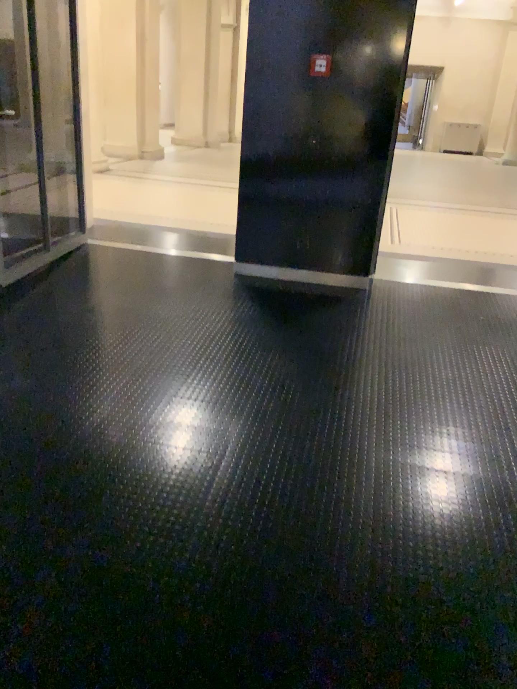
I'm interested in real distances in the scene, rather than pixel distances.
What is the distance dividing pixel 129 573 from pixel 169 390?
3.62 feet

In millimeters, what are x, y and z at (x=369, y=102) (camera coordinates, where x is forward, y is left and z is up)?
(3832, -745, 1570)

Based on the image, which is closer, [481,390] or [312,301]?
[481,390]

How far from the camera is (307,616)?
5.53 ft

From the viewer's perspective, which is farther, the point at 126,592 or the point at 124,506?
the point at 124,506

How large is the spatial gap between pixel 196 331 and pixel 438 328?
1.53 meters

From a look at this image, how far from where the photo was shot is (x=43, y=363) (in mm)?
2957

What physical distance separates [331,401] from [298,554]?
39.9 inches

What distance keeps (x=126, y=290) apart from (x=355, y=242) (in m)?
1.70

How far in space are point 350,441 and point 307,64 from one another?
2551 millimetres

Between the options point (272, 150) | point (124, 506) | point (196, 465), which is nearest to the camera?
point (124, 506)

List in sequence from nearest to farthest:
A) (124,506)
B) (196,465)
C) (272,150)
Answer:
(124,506) → (196,465) → (272,150)

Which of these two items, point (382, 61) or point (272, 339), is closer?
point (272, 339)

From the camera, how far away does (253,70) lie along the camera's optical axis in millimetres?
3867

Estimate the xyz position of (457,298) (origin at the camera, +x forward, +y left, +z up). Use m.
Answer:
(4.21, -1.47, 0.28)

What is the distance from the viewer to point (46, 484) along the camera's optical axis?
2.13 meters

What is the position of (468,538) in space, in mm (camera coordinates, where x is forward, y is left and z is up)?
(2018, -743, -709)

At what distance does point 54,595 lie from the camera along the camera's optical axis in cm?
170

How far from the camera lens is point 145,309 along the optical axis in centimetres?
365

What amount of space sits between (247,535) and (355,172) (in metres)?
2.84

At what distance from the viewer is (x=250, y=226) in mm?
4281

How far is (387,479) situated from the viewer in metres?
2.28

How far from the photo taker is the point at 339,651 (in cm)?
159
